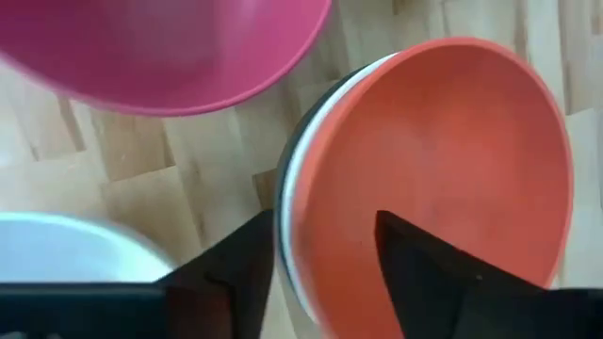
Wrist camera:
Question: Identify whether the red bowl at (440, 150) is left or right of the gripper in the image.
Answer: right

Question: How far ahead of the fingertips is the red bowl at (440, 150), measured along the gripper's pointing direction, in inches? Digits only.
Answer: 5.0

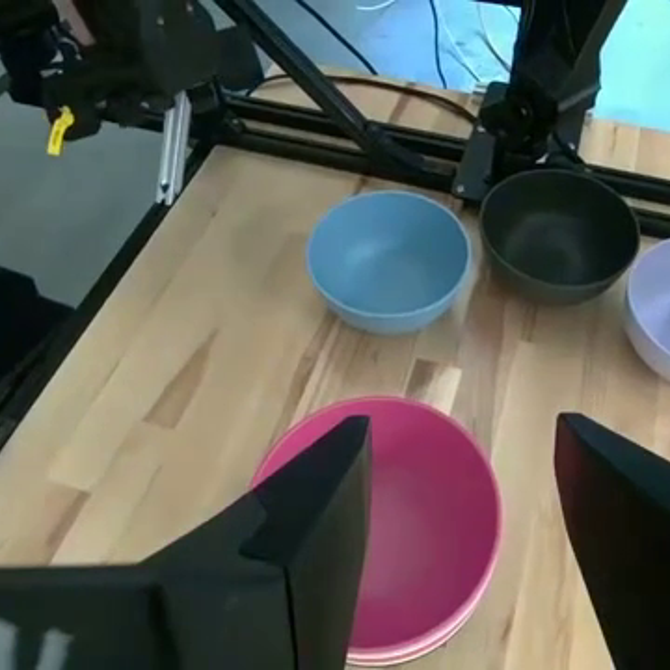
Question: How far ahead of the fingertips is the magenta bowl at (432, 490), measured along the gripper's pointing direction, in inches? Digits only.
Answer: 9.2

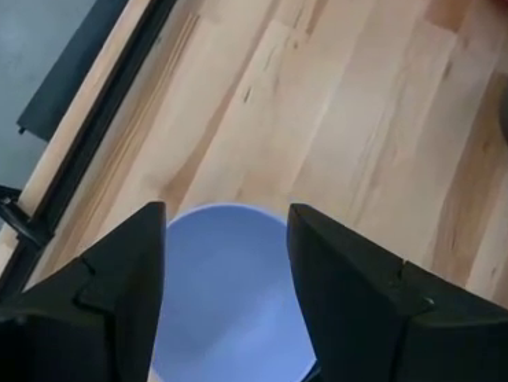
Question: How far ahead of the fingertips is the blue bowl at (232, 342), measured along the gripper's pointing direction, in inches? Digits only.
Answer: 8.0

